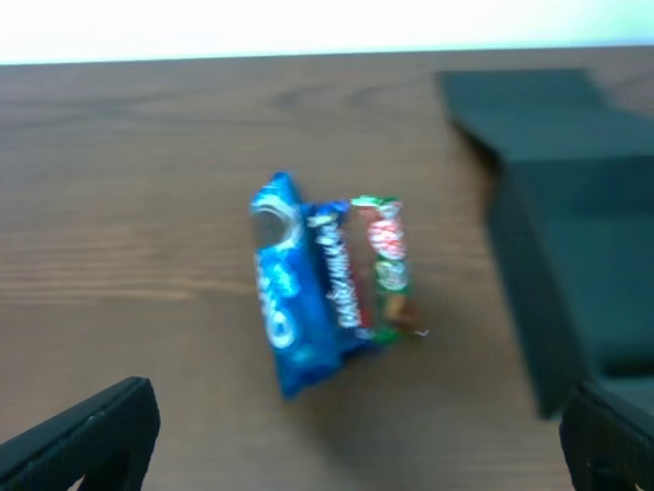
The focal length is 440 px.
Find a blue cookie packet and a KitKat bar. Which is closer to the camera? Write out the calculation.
Blue cookie packet: at (300, 322), depth ≈ 29.8 cm
KitKat bar: at (378, 209), depth ≈ 39.1 cm
Comparison: 29.8 < 39.1
Closer to the camera: blue cookie packet
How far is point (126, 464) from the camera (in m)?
0.085
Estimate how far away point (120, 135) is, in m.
0.465
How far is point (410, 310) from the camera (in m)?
0.332
